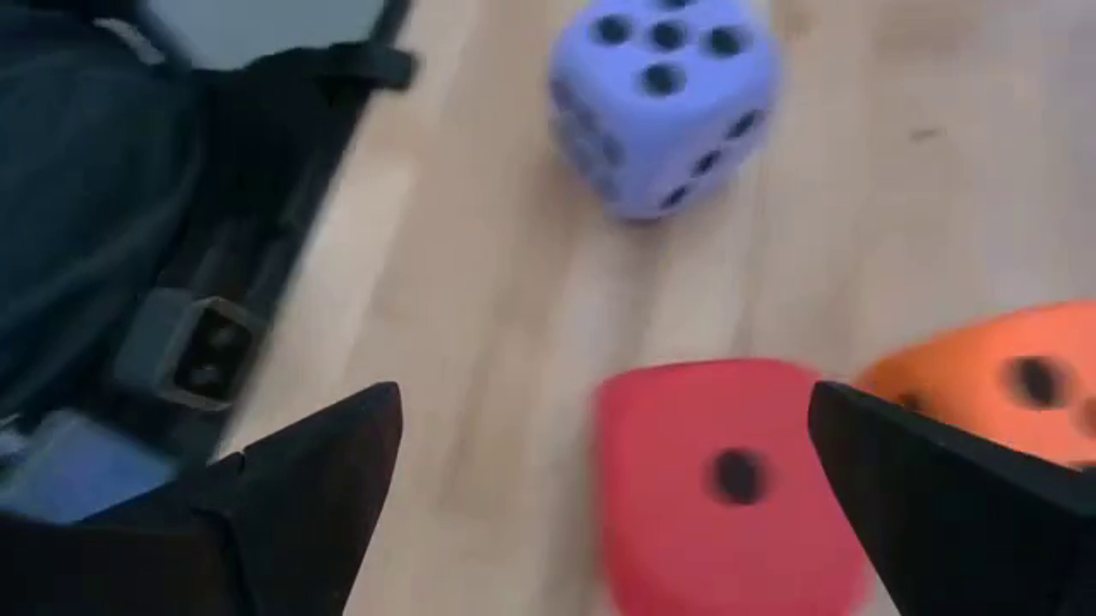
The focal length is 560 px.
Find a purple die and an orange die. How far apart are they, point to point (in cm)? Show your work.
Purple die: pixel (663, 62), depth: about 21.1 cm
Orange die: pixel (999, 379), depth: about 16.4 cm
Offset across the image: about 14.6 cm
Depth offset = 21.1 - 16.4 = 4.7 cm
Total distance = sqrt(offset across the image^2 + depth offset^2) = sqrt(14.6^2 + 4.7^2) = 15.3 cm
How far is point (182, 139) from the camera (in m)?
0.318
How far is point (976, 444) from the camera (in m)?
0.077
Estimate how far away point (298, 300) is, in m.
0.273
